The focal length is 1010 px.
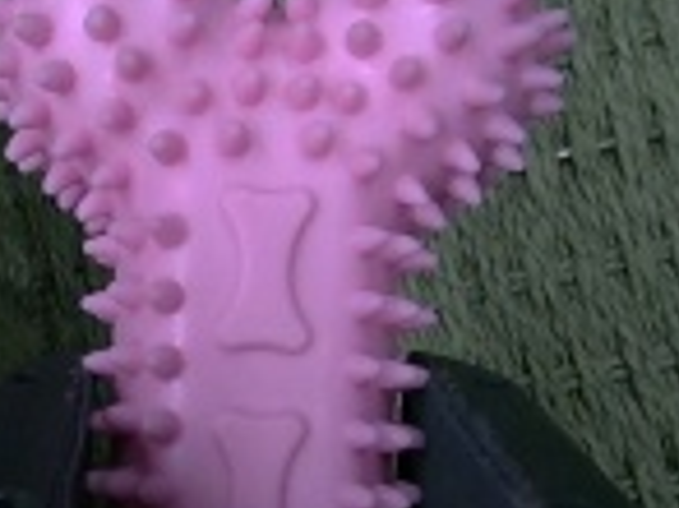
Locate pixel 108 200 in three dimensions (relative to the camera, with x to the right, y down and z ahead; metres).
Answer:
(-0.019, -0.004, 0.080)

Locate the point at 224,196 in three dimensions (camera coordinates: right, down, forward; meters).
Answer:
(-0.009, -0.004, 0.079)

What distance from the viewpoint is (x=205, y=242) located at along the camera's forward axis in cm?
7.8

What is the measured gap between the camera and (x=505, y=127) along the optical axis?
8.6 centimetres

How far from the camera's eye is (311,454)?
0.076 metres

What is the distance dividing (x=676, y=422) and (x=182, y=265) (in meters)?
0.182

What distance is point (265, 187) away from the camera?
80 mm

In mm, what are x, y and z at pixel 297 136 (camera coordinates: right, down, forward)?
(-4, -9, 80)

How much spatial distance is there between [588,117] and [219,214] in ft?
0.598

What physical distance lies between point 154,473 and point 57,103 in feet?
0.102

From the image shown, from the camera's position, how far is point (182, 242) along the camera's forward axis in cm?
7.8

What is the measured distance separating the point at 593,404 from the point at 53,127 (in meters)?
0.178

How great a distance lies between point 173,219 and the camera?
0.078 m

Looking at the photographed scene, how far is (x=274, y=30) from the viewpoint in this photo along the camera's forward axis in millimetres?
83

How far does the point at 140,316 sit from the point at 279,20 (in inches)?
1.04

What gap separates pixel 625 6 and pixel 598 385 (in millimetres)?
87

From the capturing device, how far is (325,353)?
0.255 ft

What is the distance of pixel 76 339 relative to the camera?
0.230 meters
